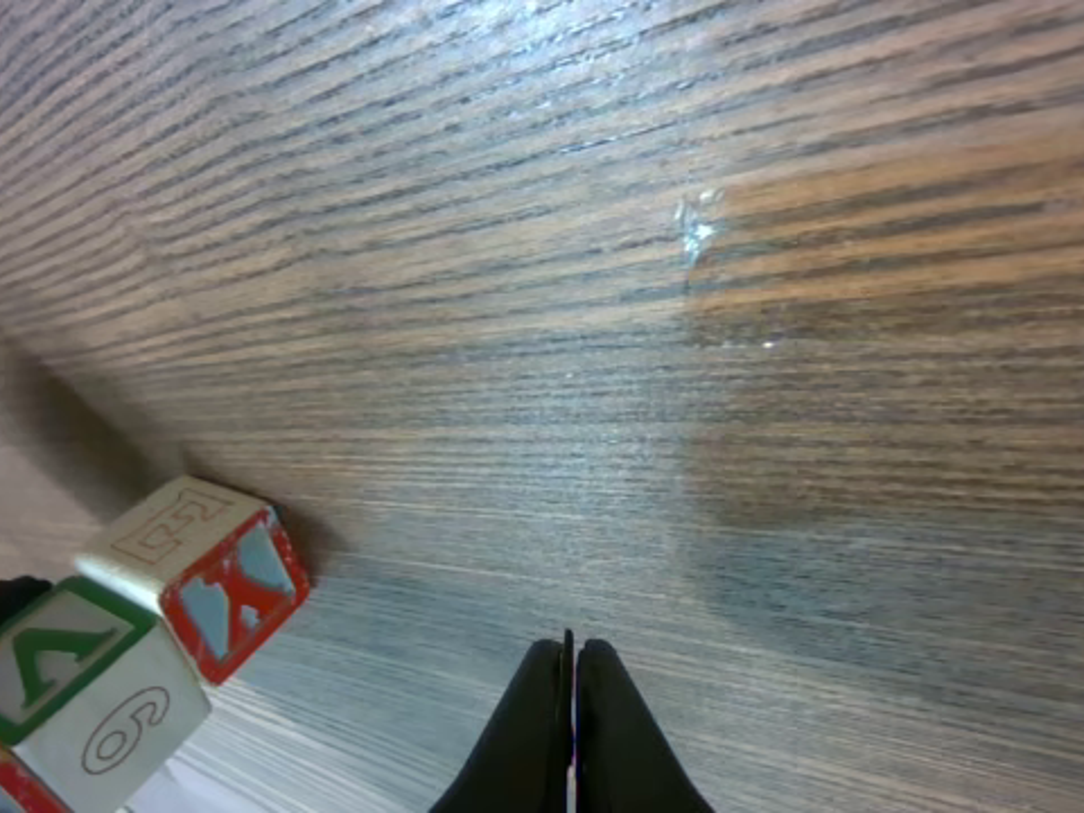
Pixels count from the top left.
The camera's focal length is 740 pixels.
The overall length of the wooden letter cube seen at (197,556) works out to 4.0 cm.
